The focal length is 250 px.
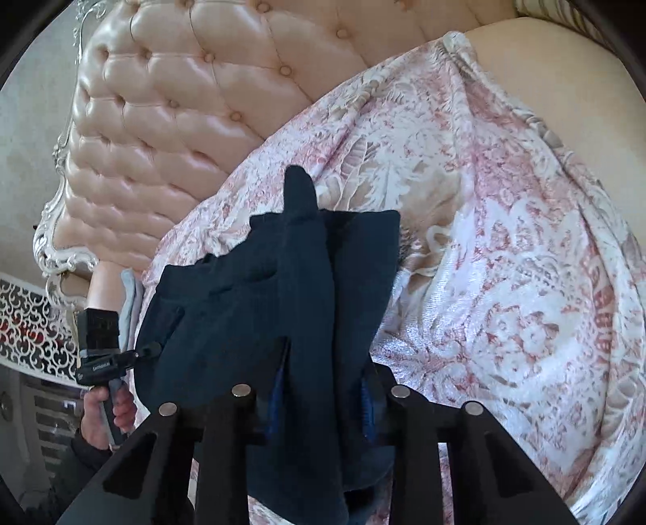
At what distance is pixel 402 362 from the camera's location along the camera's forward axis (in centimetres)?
12.9

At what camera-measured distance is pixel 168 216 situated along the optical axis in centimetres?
63.3

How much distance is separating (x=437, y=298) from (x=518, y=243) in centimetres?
6.1

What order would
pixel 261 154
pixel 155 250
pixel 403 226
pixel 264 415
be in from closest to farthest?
pixel 264 415, pixel 403 226, pixel 261 154, pixel 155 250

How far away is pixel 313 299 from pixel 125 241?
0.924 meters

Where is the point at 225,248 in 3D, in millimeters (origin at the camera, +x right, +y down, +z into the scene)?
(-123, -38, 310)

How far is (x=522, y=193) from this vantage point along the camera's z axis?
0.114 meters

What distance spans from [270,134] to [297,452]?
54.2 centimetres

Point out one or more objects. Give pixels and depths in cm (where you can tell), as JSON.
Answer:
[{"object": "tufted pink headboard", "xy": [182, 101], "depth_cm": 35.4}, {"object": "garment", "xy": [226, 307]}, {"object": "bedspread", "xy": [505, 283], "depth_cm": 10.7}]

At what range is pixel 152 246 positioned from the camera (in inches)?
29.12

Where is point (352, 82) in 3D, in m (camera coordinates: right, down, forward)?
(0.052, -0.303, 0.301)

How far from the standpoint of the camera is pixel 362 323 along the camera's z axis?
0.111m

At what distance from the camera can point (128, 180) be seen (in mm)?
493

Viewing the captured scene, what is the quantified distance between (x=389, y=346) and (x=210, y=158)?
0.559 meters

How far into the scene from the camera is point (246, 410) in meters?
0.070

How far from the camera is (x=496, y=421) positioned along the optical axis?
0.055 meters

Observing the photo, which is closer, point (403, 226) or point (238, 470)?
point (238, 470)

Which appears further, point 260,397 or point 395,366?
point 395,366
